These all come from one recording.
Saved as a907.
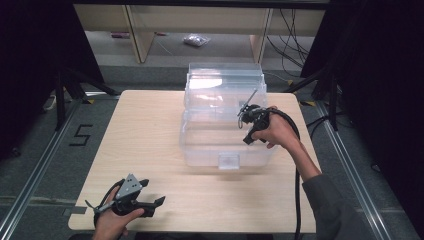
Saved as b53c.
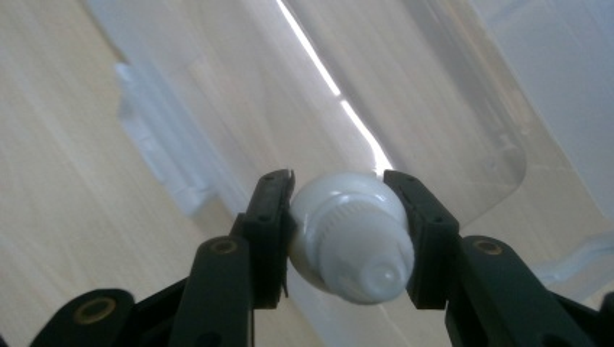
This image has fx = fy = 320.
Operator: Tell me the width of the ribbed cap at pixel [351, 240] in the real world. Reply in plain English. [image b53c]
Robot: 2.1cm, roughly.
